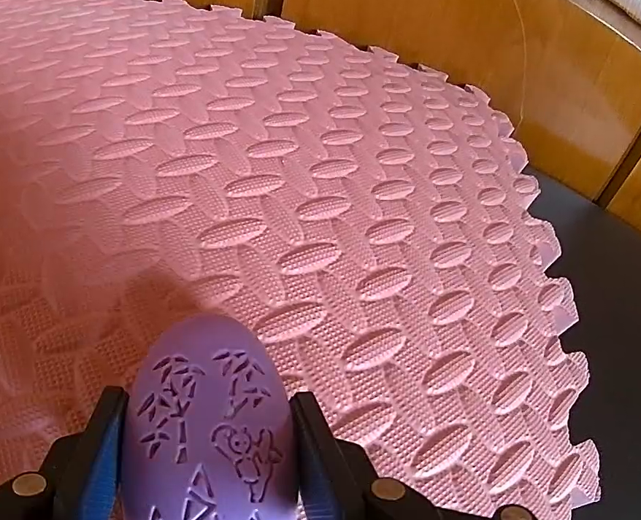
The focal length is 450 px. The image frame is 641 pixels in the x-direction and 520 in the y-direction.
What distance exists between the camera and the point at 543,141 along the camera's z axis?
39.0 centimetres

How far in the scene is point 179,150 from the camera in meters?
0.194

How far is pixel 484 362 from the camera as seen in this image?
168 millimetres

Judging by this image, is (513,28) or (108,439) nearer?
(108,439)

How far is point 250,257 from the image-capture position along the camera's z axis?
0.540ft

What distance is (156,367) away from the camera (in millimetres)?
100

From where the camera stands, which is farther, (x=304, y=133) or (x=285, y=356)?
(x=304, y=133)

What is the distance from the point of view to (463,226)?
0.219 m

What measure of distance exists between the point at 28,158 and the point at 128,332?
102mm

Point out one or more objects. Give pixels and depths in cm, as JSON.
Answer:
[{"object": "lilac cut-out shell", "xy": [206, 460], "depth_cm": 8.8}]

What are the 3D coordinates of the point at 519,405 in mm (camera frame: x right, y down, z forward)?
(82, 54, 160)

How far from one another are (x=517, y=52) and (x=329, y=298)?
312 mm

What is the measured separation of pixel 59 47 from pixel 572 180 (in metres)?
0.469

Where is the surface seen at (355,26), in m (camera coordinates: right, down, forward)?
(0.039, -0.196, 0.345)

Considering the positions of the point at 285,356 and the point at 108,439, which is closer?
the point at 108,439

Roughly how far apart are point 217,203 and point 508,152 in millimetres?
223

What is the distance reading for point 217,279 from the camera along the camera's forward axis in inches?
6.06

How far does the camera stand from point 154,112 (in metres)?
0.208
